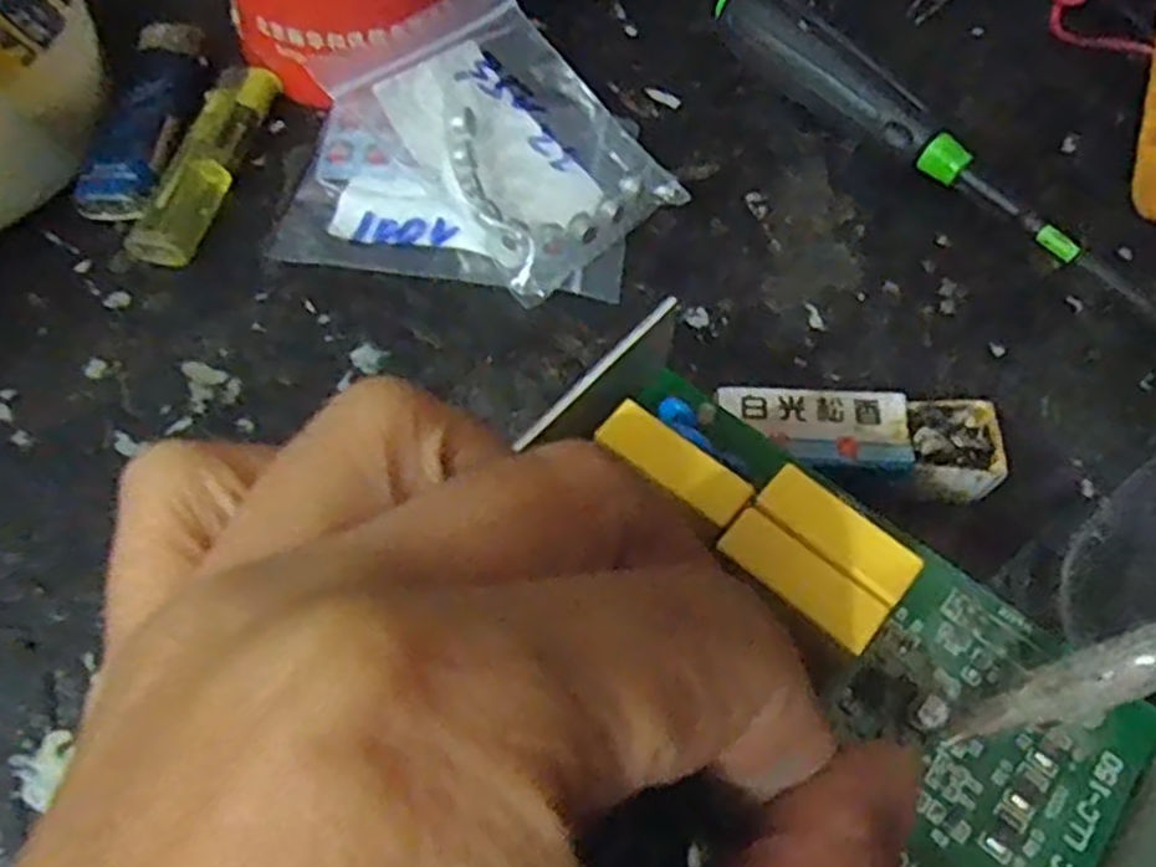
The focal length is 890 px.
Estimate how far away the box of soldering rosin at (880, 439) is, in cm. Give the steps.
Edges: (716, 404), (1001, 430)
Actual size ≈ 7.2 cm
Size in the image = sqrt((1001 - 716)^2 + (430 - 404)^2) = 286 px
Depth = focal length * actual size / size in the image = 890 * 7.2 / 286 = 22.4 cm
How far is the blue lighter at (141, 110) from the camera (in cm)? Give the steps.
Edges: (191, 24), (102, 222)
Actual size ≈ 6.9 cm
Size in the image = sqrt((191 - 102)^2 + (222 - 24)^2) = 217 px
Depth = focal length * actual size / size in the image = 890 * 6.9 / 217 = 28.3 cm
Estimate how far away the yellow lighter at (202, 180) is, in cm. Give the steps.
Edges: (262, 68), (151, 265)
Actual size ≈ 7.0 cm
Size in the image = sqrt((262 - 151)^2 + (265 - 68)^2) = 226 px
Depth = focal length * actual size / size in the image = 890 * 7.0 / 226 = 27.6 cm
